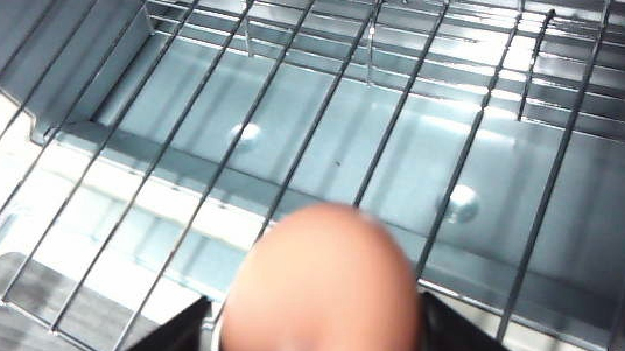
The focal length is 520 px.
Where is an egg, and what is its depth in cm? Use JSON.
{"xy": [318, 343], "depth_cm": 10.6}
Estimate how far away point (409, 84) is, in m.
0.21
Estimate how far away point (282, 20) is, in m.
0.27
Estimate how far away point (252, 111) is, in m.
0.24
